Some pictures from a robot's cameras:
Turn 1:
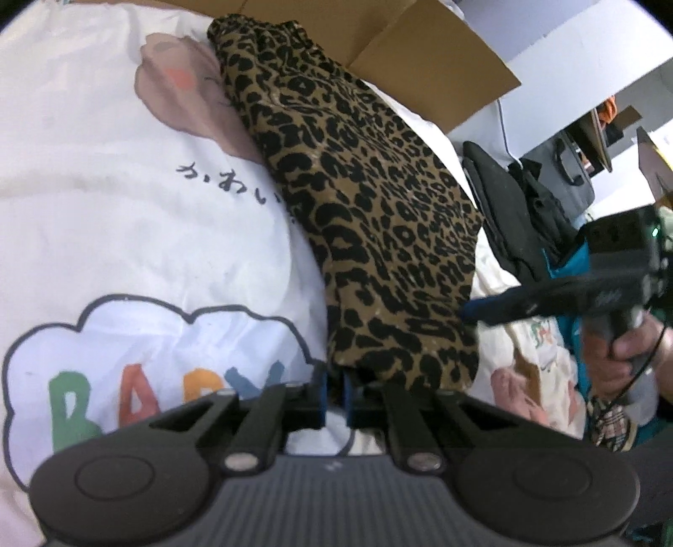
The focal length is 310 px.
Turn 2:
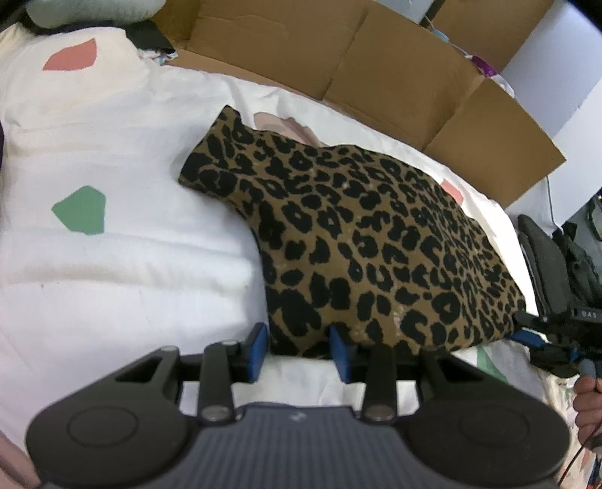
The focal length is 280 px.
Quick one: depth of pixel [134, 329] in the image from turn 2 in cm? approximately 13.0 cm
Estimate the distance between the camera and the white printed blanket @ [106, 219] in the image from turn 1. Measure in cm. approximately 12.9 cm
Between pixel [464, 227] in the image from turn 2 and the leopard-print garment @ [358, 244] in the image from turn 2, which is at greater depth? pixel [464, 227] in the image from turn 2
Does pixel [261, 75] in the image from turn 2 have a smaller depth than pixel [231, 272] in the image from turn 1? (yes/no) no
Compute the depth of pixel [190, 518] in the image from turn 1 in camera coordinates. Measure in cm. approximately 3.9 cm
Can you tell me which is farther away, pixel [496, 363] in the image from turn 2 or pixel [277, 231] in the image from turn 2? pixel [496, 363] in the image from turn 2
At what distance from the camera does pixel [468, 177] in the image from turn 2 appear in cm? approximately 41.9 cm
